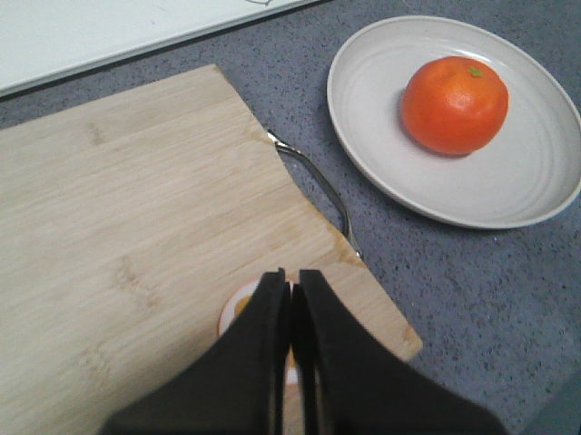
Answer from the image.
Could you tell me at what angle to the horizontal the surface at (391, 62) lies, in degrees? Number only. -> 19
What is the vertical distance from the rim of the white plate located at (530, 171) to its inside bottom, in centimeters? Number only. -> 2.7
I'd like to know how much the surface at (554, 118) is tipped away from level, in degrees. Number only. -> 51
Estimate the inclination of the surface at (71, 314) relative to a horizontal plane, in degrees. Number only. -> 1
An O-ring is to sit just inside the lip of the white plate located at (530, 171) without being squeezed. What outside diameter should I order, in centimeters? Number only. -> 18.8
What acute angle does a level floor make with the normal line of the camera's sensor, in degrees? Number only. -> 61
